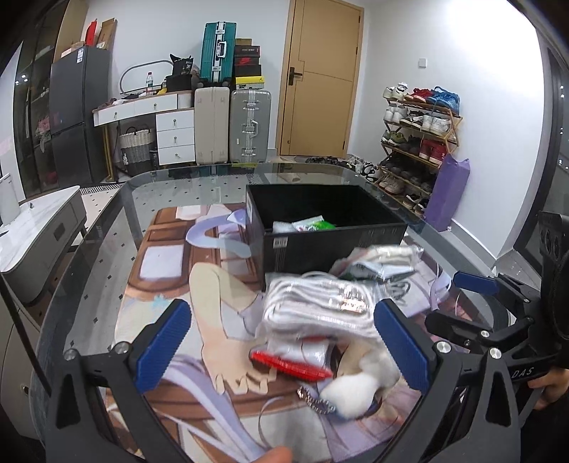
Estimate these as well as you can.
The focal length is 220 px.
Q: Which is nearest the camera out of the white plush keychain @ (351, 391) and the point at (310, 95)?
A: white plush keychain @ (351, 391)
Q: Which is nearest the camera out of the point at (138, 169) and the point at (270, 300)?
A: point at (270, 300)
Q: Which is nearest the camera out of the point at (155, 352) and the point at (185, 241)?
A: point at (155, 352)
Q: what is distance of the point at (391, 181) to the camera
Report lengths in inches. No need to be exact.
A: 70
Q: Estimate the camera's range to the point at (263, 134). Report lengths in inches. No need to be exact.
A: 70
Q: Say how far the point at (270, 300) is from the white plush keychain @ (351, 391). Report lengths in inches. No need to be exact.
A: 4
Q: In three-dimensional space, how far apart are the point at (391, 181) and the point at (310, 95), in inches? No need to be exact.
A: 52
